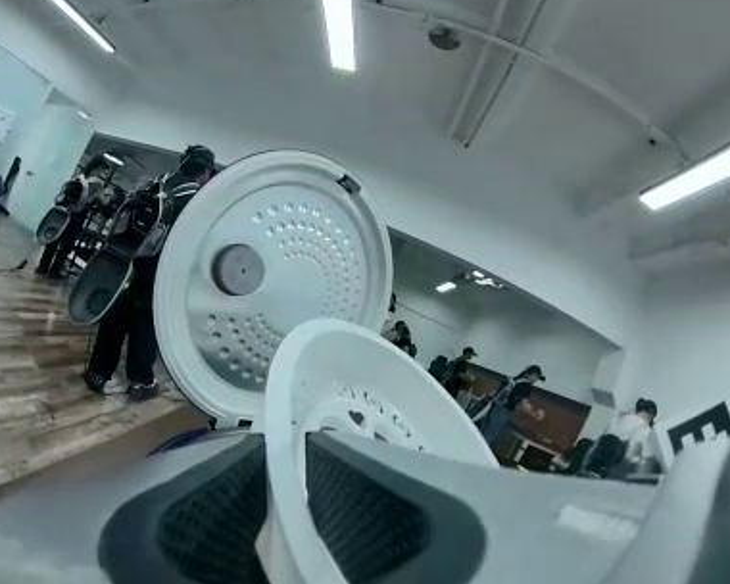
Where along the depth axis is the lid at (271,275), counting from the camera in meters? Reply in plain English. The estimated depth of the lid at (271,275) from the camera is 0.24 m.
How far is pixel (429,339) from the lid at (271,275) in meters? Reply in plain English. Taking depth into account, pixel (429,339) and the lid at (271,275) are 5.76 m apart.
What is the depth value of pixel (189,100) in meters? Reply in plain English. Judging by eye, pixel (189,100) is 3.08 m from the camera.
Report the depth value at pixel (479,154). Give it in meters. Reply in plain English. Looking through the camera, pixel (479,154) is about 3.09 m away.
Estimate depth: pixel (60,95). Give it in meters. Reply in plain English. The z-distance from the camera to pixel (60,95) is 2.29 m.
delta depth pixel (429,339) vs pixel (344,79) in meters? Reply in plain English. From the camera, pixel (429,339) is more distant than pixel (344,79) by 2.86 m.
